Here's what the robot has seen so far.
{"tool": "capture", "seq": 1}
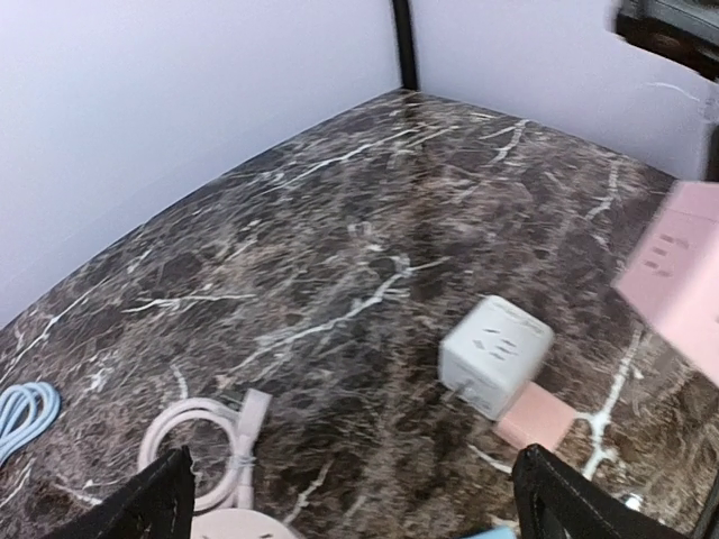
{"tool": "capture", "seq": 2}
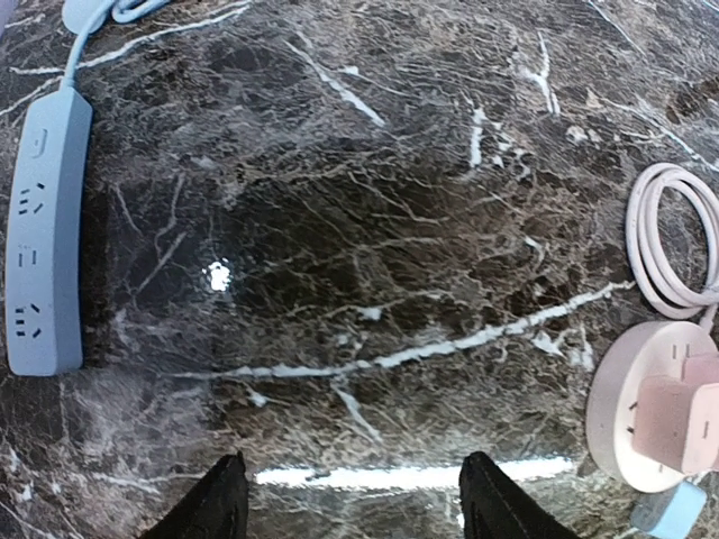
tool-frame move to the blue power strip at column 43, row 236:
17 centimeters left, then 4 centimeters up, then 9 centimeters forward
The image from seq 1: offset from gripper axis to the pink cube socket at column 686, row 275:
11 centimeters right, then 5 centimeters up
